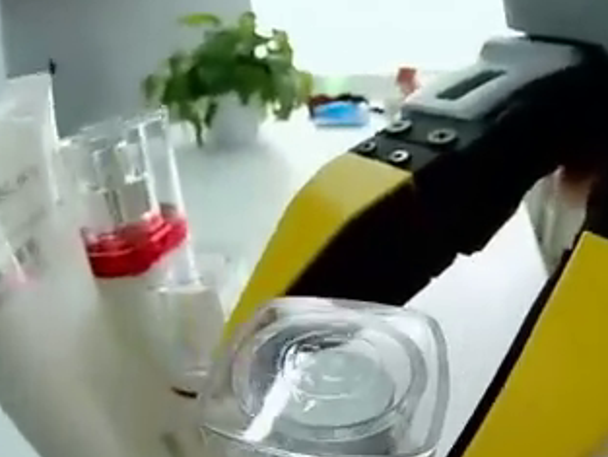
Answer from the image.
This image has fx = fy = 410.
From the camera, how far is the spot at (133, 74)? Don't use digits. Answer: two hundred fifty-eight centimetres
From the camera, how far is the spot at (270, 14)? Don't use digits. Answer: two hundred twenty-two centimetres
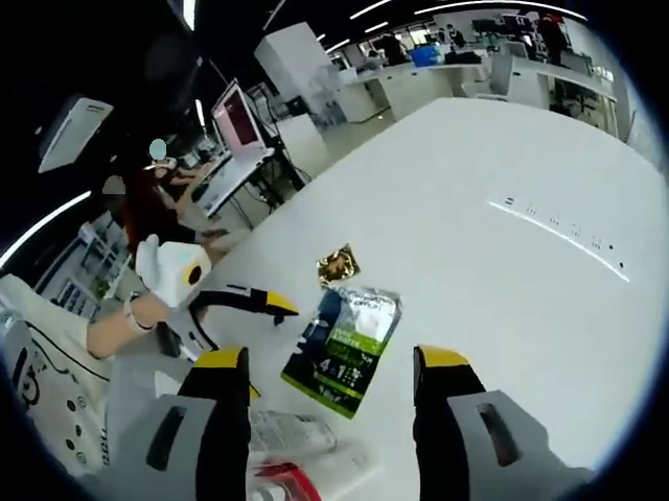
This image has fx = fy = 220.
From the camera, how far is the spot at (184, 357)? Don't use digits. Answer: thirty-five centimetres
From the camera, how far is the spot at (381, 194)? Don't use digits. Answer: forty-two centimetres
